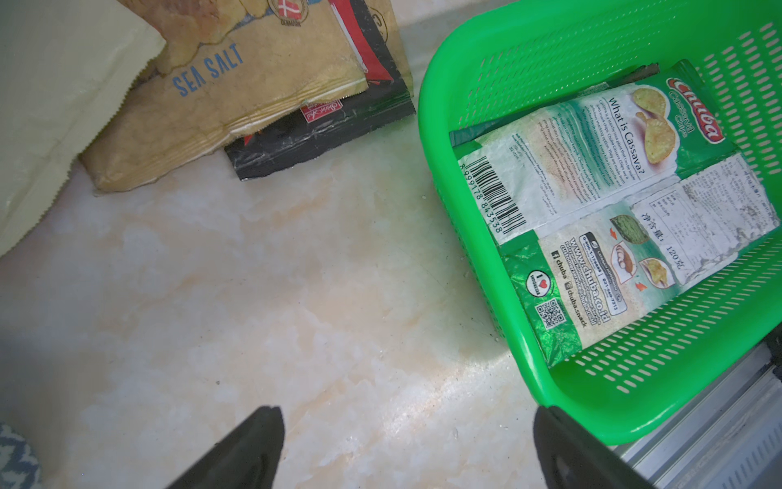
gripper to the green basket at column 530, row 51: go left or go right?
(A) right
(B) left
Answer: (A)
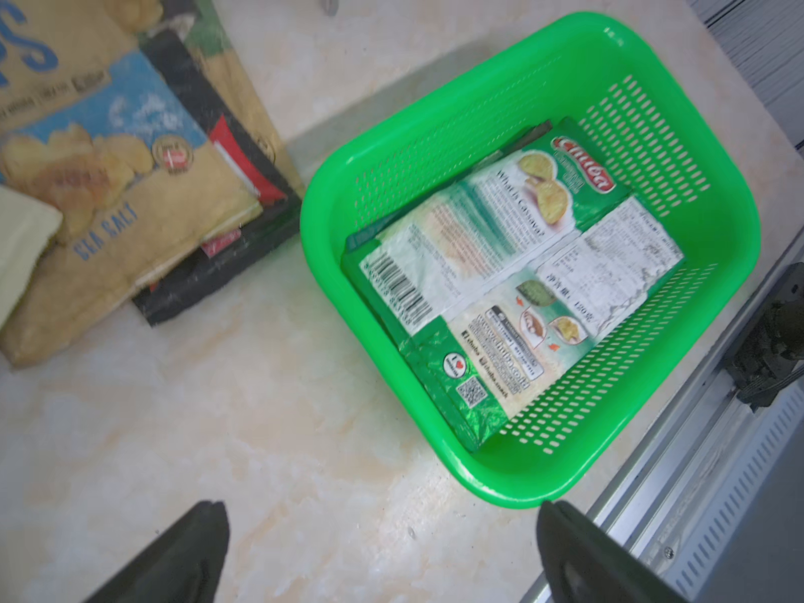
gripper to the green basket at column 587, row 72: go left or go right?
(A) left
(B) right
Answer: (B)
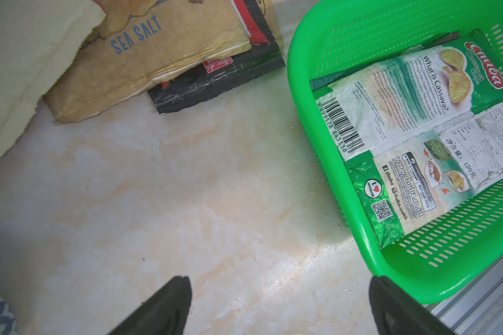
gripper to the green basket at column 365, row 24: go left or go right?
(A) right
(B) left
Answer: (A)
